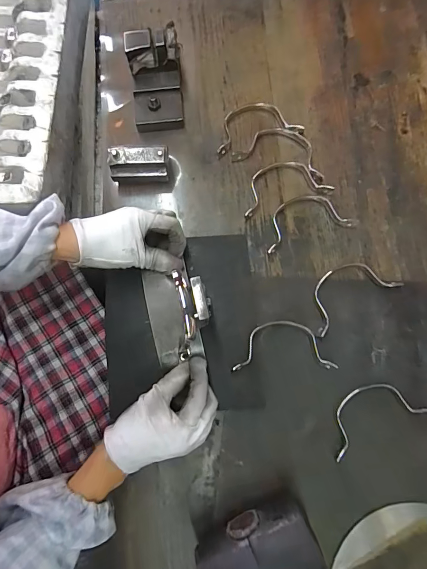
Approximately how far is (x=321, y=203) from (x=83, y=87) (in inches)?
18.63

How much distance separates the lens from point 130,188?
0.455 m

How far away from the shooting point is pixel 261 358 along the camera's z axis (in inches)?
16.77

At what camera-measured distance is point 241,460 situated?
1.354 ft

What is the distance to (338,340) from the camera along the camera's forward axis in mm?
437

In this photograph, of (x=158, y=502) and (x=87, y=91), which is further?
(x=87, y=91)

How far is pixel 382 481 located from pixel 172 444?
0.243 meters

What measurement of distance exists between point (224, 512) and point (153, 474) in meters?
0.087

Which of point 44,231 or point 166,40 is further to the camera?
point 166,40

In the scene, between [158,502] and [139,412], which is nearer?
[139,412]

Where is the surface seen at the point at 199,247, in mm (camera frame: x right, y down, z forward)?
(-19, -47, 442)

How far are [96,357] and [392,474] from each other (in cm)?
37.8

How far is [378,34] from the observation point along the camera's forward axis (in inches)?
19.84

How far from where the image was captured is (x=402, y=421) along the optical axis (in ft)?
1.365

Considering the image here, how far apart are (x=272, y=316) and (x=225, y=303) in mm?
59

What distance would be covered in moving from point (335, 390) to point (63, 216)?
36.2cm

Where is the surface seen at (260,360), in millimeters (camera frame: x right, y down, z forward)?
(55, 90, 426)

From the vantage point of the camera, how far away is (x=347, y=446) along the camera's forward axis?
0.413m

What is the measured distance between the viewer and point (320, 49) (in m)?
0.498

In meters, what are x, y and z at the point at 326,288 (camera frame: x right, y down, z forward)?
(0.140, 0.005, 0.449)

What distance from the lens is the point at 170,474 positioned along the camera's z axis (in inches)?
16.00

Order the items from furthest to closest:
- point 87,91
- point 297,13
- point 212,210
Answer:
1. point 87,91
2. point 297,13
3. point 212,210

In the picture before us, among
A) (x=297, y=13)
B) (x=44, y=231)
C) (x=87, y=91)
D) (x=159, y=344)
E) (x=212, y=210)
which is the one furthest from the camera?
(x=87, y=91)
